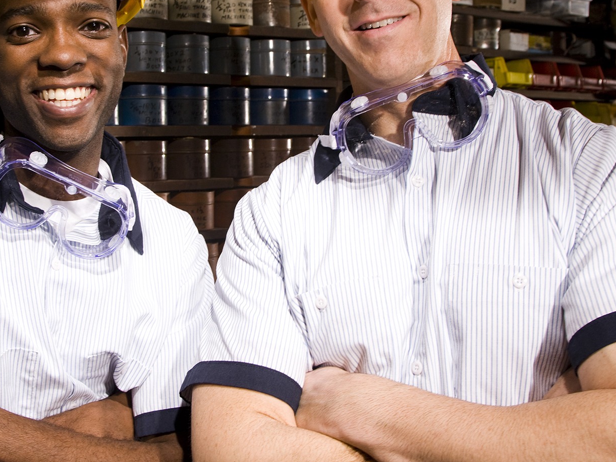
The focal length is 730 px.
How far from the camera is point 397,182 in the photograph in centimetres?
124

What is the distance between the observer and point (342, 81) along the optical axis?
3935mm

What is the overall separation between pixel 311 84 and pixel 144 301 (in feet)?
8.09

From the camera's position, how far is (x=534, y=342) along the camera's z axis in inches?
44.4

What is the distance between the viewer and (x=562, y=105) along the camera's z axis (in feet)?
17.1

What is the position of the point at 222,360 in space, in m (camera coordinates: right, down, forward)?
(-0.14, 0.20, 1.15)

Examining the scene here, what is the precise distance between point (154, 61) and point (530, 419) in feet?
8.96

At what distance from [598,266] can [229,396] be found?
558 mm

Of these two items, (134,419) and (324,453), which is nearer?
(324,453)

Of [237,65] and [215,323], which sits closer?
[215,323]

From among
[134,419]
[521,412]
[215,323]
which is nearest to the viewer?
[521,412]

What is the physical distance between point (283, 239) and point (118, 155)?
619mm

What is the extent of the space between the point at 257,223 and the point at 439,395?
0.41m

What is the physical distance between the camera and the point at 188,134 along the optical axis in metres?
3.44

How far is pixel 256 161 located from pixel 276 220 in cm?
246

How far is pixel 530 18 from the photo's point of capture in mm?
4796

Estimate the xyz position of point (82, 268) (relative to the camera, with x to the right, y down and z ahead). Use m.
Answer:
(-0.46, 0.08, 1.48)

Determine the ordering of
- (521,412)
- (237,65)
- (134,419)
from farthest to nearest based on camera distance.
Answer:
(237,65) → (134,419) → (521,412)

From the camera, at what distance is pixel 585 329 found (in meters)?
1.05

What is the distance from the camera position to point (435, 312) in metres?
1.16

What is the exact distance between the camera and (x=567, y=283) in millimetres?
1119

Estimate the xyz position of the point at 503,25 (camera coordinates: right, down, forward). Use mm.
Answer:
(1284, -1364, 4939)

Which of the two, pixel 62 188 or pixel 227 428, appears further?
pixel 62 188
